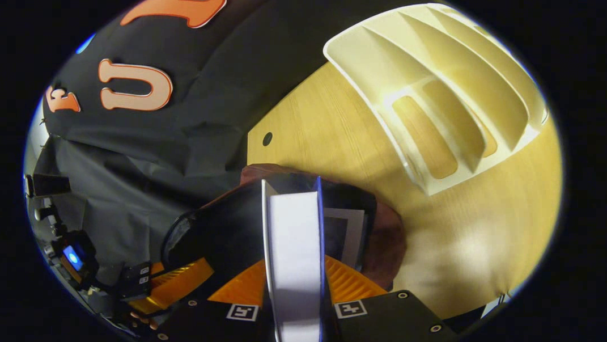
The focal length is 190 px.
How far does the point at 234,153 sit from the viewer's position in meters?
0.726

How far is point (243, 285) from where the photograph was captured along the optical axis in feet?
0.292

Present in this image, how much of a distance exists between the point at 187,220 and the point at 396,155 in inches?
12.40

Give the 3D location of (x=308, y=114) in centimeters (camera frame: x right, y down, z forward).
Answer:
(1.5, -17.8, 49.0)

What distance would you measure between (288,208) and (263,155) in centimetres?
50.2

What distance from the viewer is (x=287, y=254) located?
0.326ft

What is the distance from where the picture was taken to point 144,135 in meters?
0.443

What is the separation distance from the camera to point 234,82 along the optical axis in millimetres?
445

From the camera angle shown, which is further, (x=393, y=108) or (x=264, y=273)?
(x=393, y=108)

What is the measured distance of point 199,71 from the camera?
0.358 metres

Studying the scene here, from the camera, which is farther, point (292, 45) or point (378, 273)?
point (292, 45)

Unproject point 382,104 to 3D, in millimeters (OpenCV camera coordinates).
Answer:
(150, -141, 299)

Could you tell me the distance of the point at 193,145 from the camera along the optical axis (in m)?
0.599

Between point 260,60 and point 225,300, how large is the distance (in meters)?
0.535

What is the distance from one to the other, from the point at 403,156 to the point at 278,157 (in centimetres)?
41.6

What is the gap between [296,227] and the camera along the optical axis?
0.105 metres

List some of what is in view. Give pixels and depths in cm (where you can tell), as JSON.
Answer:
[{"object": "slick wooden tabletop", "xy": [480, 244]}, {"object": "bookshelf", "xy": [447, 102]}, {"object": "book", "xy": [295, 256], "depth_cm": 9.9}]

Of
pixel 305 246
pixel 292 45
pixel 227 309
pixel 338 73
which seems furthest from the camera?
pixel 338 73
